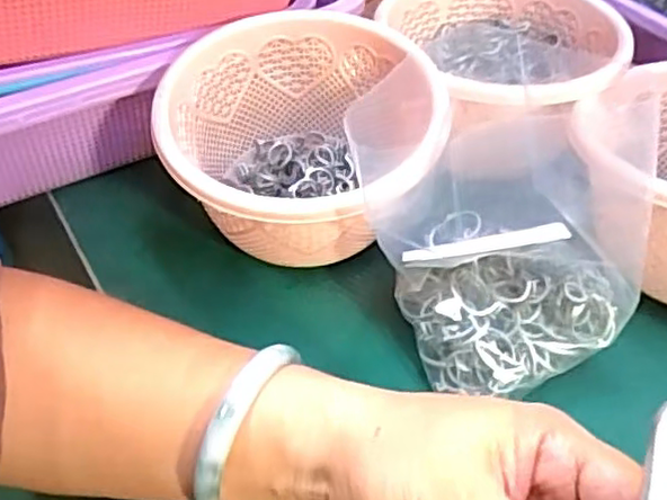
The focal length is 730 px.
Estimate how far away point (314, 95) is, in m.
0.353
